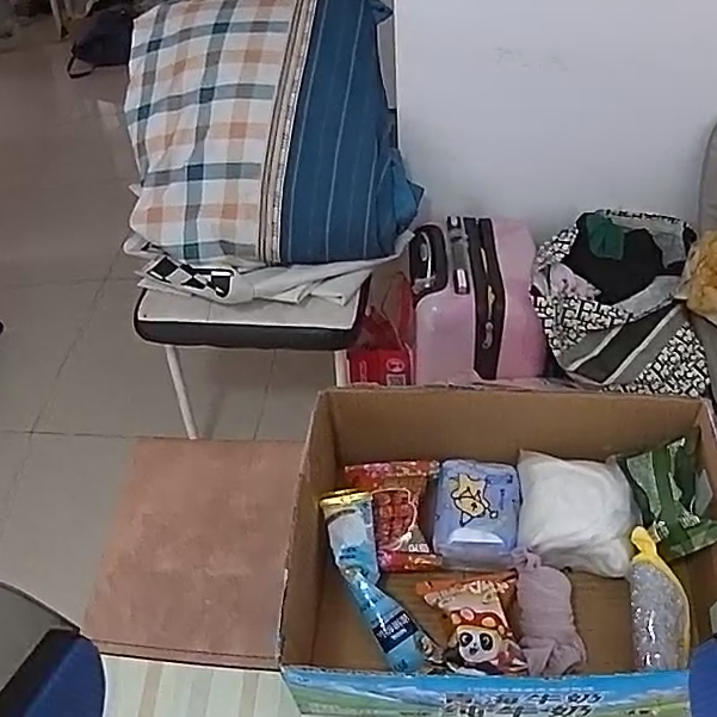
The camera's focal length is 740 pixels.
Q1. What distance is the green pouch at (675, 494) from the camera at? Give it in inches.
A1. ~22.4 inches

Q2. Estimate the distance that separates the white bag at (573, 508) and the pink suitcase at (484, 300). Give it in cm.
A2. ~68.3 centimetres

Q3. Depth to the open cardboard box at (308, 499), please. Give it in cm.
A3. ~58.5 centimetres

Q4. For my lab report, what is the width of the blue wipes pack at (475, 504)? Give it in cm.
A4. ~7.9 centimetres

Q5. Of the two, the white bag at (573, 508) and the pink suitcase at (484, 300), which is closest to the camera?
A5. the white bag

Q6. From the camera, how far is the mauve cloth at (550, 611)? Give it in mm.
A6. ~564 millimetres

